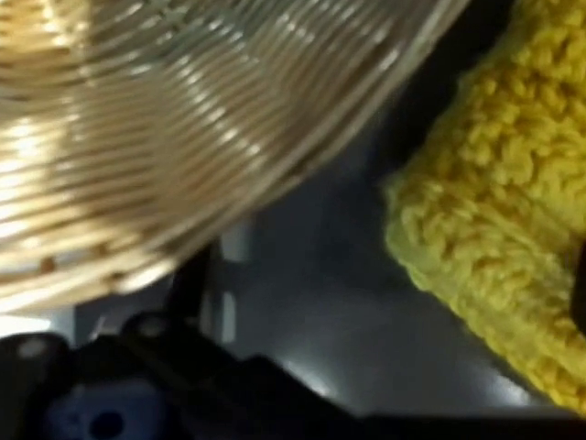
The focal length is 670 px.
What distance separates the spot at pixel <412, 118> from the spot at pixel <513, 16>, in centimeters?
3.5 cm
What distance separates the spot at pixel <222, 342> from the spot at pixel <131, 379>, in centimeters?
5.6 cm
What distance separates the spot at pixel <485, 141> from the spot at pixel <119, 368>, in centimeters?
9.3 cm
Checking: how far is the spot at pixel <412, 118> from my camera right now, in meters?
0.171 m
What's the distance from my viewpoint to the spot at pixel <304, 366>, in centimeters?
16.9 cm
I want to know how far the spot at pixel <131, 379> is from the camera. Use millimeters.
110 mm
